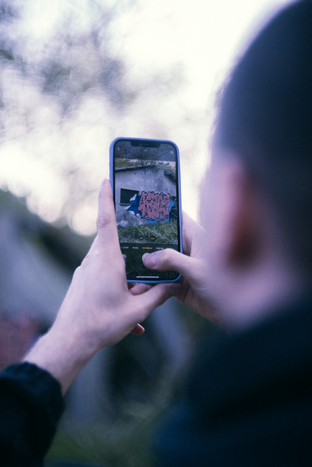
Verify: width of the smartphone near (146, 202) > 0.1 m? Nope
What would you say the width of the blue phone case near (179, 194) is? Around 0.066 m across.
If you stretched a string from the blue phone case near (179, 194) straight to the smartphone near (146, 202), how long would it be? That's roughly 0.037 m.
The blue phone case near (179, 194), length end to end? It comes to about 0.149 m.
